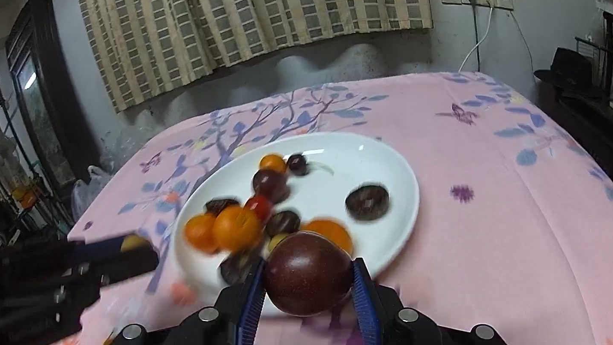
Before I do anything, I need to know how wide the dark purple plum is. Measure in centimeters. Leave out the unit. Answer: 4
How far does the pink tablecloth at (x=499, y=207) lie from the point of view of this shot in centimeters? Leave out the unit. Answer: 21
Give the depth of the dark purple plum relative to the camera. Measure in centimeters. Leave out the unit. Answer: 10
